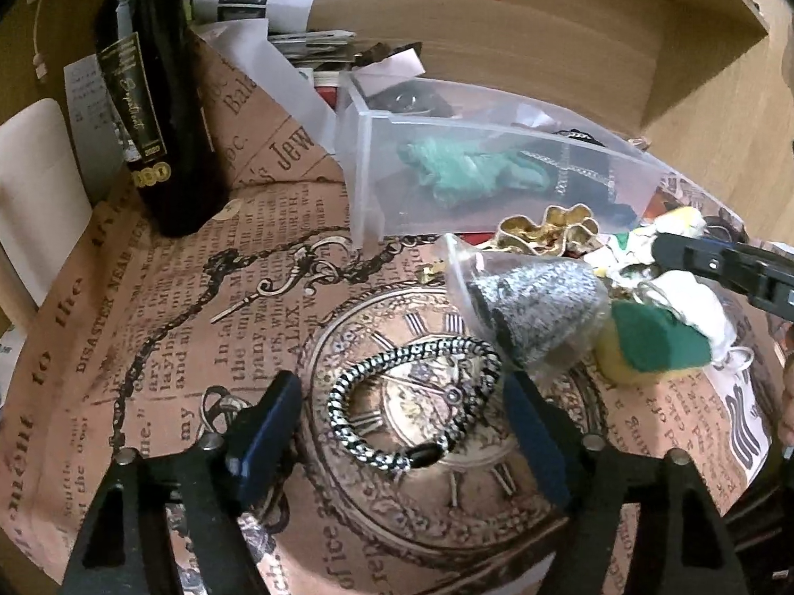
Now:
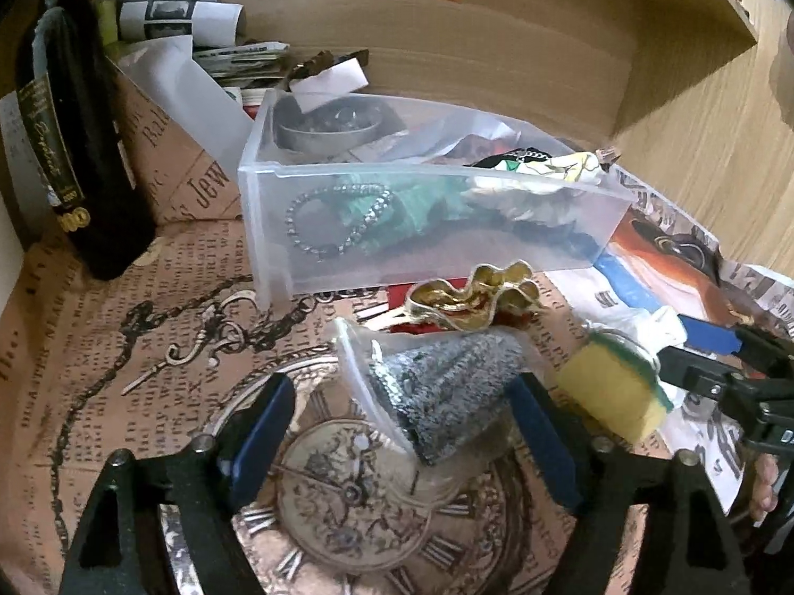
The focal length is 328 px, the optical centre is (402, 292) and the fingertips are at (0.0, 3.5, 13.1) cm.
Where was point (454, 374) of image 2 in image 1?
[540, 284]
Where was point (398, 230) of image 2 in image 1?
[472, 190]
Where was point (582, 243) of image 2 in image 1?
[621, 212]
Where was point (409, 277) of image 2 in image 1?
[483, 228]
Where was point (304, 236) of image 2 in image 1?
[402, 180]
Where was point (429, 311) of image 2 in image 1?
[515, 240]
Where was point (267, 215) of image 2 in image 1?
[376, 156]
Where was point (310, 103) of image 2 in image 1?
[377, 85]
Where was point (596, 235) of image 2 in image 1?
[634, 205]
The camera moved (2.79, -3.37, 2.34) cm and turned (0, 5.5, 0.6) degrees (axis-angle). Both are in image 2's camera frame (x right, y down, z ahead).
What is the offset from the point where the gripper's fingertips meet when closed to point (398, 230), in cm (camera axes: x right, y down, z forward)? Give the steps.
Match in image 1: (472, 190)
Lens distortion: too large to triangulate
Depth by eye ≈ 15.6 cm
Right of the camera = (x − centre x) × depth / focal length = (398 − 402) × 15.6 / 328 = -0.2 cm
Down from the camera = (y − centre y) × depth / focal length = (230 − 292) × 15.6 / 328 = -2.9 cm
From the fingertips = (right, down, depth) − fingertips = (-0.2, -2.9, 15.6) − (0.0, 3.5, 13.1) = (-0.2, -6.4, 2.5) cm
Between the fingers? no
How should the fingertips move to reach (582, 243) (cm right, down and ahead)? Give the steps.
Match in image 1: (621, 212)
Lens distortion: too large to triangulate
Depth by eye ≈ 21.3 cm
Right of the camera ≈ 13.2 cm
Down from the camera ≈ -3.7 cm
From the fingertips = (right, down, depth) − fingertips = (13.2, -3.7, 21.3) − (0.0, 3.5, 13.1) = (13.2, -7.2, 8.2) cm
Between the fingers? no
